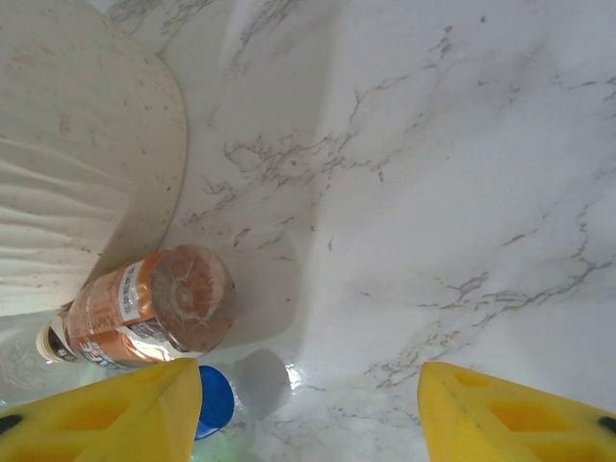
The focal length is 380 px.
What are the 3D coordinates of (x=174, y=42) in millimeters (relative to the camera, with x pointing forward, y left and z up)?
(290, 103, 148)

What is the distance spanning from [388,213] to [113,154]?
155 mm

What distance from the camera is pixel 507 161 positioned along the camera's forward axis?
16.5 cm

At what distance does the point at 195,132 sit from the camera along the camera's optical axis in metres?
0.263

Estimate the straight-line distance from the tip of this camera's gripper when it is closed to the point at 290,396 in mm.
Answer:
116

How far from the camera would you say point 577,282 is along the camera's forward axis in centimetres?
14.7

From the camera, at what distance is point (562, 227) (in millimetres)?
152

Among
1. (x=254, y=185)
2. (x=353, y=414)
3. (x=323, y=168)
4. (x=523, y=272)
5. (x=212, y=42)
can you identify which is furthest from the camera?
(x=212, y=42)

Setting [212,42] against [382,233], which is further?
[212,42]

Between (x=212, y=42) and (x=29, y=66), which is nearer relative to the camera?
(x=29, y=66)

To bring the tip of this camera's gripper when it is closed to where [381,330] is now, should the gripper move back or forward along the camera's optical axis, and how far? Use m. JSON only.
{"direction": "forward", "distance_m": 0.087}

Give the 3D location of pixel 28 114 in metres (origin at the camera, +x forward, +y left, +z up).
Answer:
(0.171, 0.127, 0.055)

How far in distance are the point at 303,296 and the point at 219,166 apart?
105 mm

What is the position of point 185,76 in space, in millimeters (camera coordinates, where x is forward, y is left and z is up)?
(278, 90, 116)

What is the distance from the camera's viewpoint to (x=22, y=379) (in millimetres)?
318

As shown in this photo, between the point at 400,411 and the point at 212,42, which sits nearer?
the point at 400,411

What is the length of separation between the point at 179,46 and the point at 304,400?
26.5 cm

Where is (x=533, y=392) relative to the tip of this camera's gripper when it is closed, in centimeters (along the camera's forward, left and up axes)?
(-2.0, -4.3, 0.5)

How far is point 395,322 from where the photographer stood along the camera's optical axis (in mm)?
178

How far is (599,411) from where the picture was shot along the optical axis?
0.217 ft

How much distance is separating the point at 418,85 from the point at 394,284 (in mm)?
101

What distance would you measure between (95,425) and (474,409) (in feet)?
0.232

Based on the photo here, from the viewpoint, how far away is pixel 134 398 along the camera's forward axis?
70mm

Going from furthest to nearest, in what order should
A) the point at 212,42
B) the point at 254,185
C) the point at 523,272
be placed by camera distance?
the point at 212,42 > the point at 254,185 > the point at 523,272

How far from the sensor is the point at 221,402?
0.190 m

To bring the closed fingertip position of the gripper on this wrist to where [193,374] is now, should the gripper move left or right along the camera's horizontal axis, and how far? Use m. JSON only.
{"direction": "left", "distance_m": 0.027}

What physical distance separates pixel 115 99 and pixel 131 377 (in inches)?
7.28
